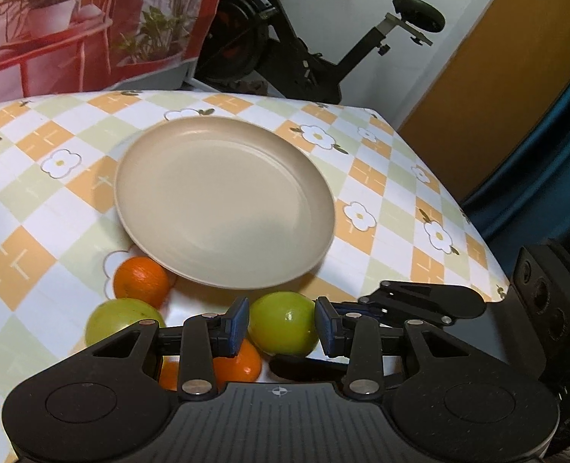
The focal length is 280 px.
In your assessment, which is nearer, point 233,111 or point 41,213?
point 41,213

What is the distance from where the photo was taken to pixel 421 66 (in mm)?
1044

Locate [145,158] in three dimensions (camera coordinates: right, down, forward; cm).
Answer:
(-12.3, -6.6, 22.5)

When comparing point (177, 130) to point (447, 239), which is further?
point (447, 239)

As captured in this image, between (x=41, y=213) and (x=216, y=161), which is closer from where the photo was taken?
(x=41, y=213)

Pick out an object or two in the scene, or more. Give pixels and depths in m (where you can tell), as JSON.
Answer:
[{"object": "yellow-green fruit", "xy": [121, 321]}, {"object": "exercise bike", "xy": [321, 78], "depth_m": 1.028}, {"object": "empty beige plate", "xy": [225, 204], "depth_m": 0.245}, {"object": "green apple", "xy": [282, 323], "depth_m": 0.154}]

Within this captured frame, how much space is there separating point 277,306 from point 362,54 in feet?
3.519

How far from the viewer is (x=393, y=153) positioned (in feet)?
1.491

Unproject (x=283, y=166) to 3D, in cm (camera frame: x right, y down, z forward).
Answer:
(-0.2, -6.9, 29.9)

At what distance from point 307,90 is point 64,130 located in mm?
1039

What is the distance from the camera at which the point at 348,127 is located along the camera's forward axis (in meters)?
0.450

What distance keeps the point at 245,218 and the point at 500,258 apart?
2.333 ft

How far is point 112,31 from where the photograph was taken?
22.26 inches

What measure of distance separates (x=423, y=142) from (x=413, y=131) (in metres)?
0.045

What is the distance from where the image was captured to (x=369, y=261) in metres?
0.276

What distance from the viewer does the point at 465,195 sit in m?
0.785

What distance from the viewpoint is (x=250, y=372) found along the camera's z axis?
0.489 feet

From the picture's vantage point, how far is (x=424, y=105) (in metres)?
0.695
